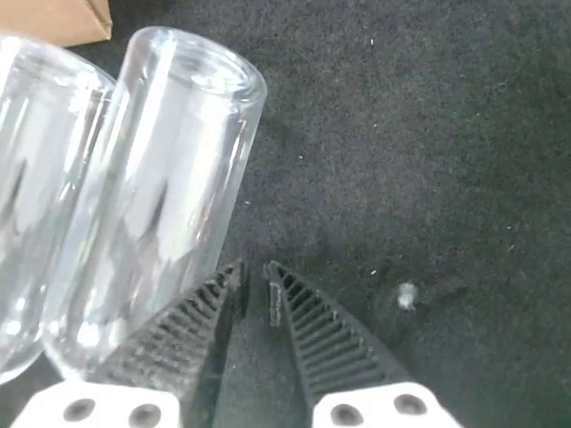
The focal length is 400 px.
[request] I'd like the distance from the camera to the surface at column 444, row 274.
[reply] 13.7 cm.
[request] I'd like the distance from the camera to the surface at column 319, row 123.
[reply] 14.3 cm.
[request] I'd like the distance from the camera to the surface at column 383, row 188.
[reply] 14.0 cm.
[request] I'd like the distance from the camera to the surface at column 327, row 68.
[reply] 14.4 cm.
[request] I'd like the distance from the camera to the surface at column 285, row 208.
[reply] 14.0 cm.
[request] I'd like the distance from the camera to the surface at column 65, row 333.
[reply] 13.5 cm.
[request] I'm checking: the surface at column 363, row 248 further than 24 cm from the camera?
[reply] No.
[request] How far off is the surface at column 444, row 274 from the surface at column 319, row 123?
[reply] 6.7 cm.
